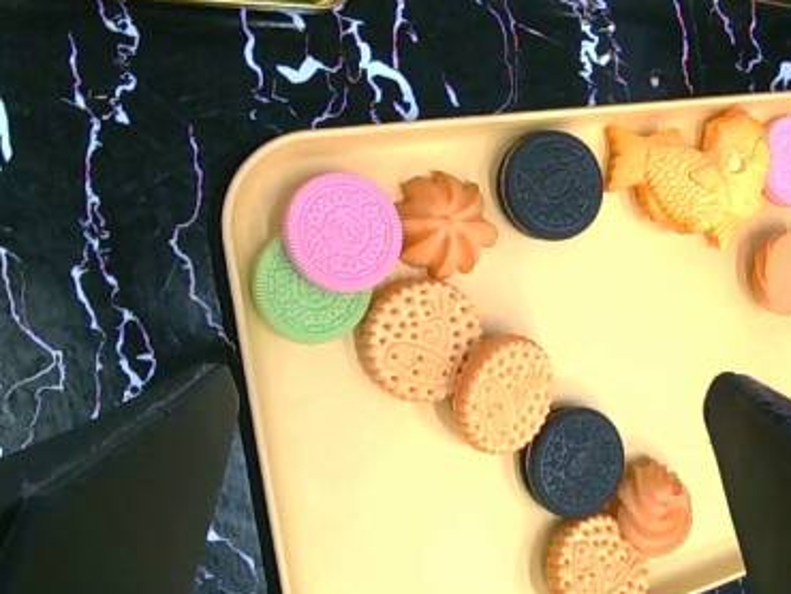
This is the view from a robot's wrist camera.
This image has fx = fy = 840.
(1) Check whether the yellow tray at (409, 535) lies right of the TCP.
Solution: Nope.
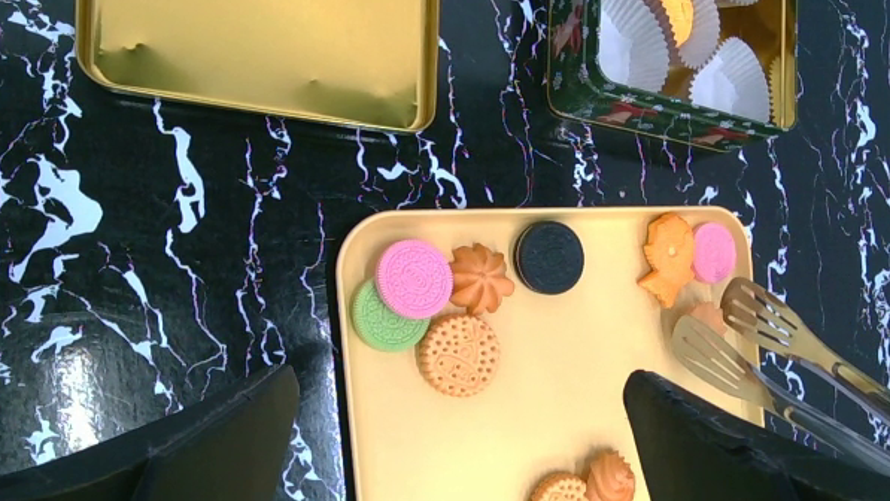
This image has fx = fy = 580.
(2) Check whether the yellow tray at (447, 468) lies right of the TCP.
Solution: Nope.
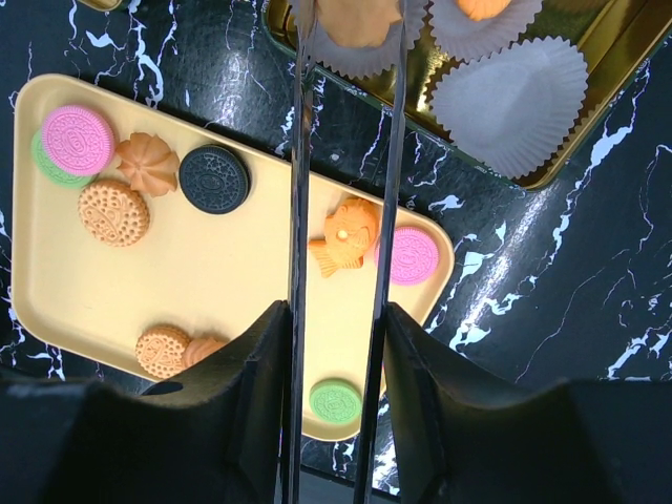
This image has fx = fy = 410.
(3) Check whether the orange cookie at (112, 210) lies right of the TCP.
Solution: Nope.
